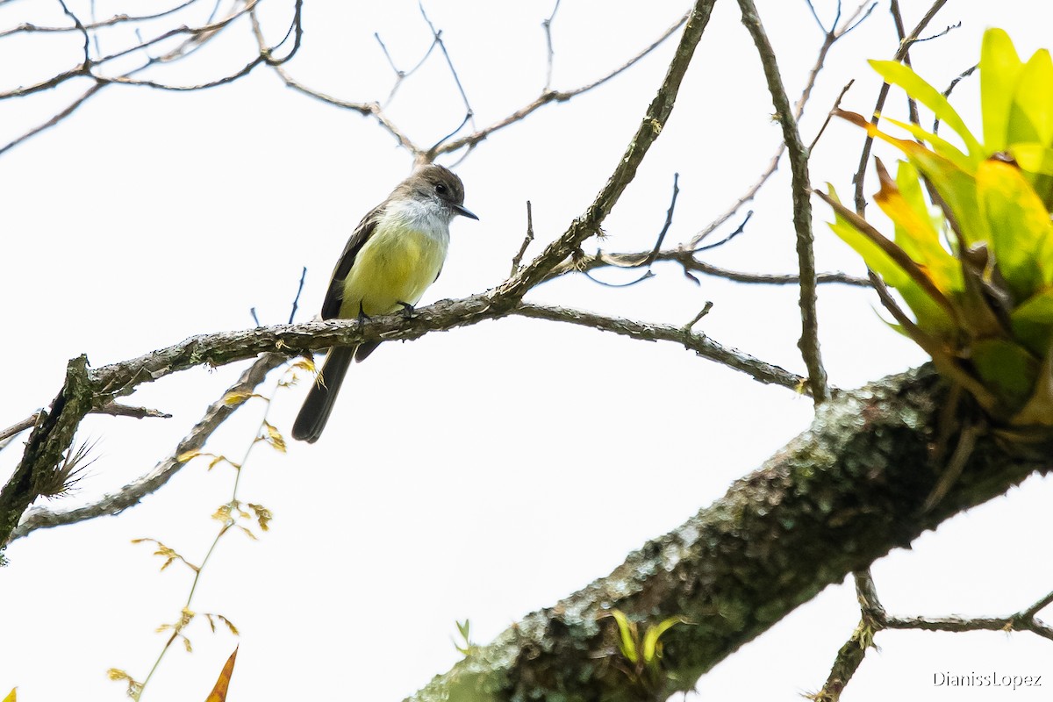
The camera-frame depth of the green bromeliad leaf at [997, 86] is 79.2cm.
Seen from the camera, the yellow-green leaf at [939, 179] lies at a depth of 77.7cm.
